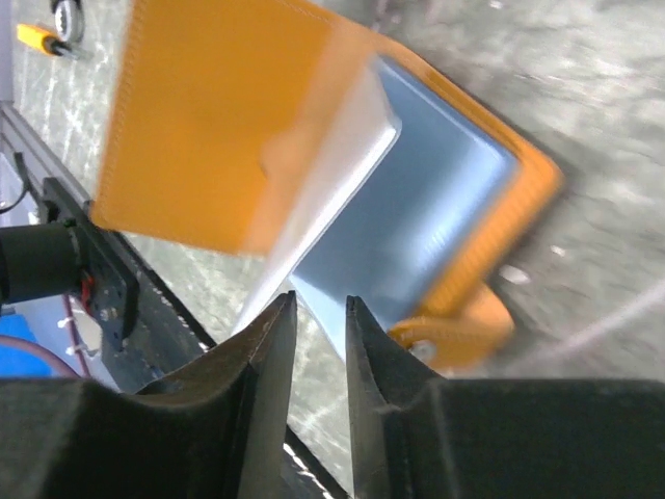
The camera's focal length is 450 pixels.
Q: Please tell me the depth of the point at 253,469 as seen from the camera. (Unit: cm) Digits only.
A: 8.9
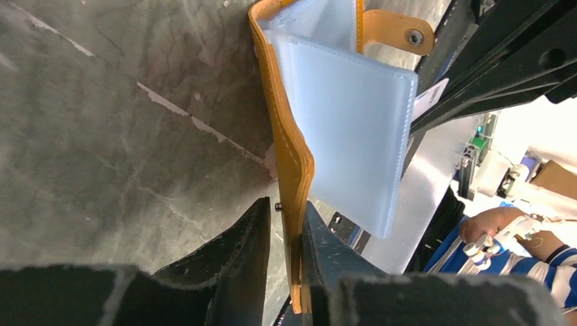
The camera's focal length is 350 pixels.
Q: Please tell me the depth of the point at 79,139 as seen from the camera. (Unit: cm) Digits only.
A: 11.0
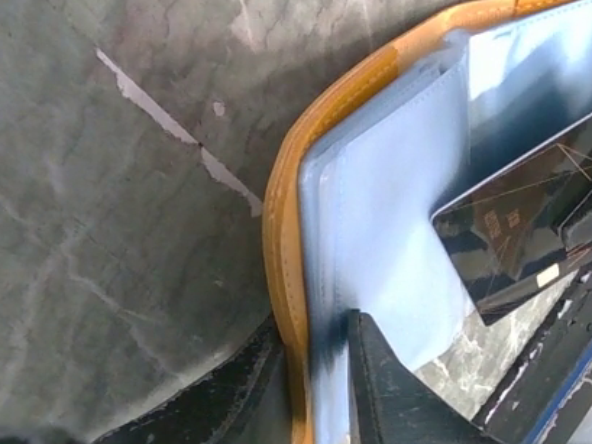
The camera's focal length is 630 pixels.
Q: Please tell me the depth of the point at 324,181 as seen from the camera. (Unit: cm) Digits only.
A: 12.5
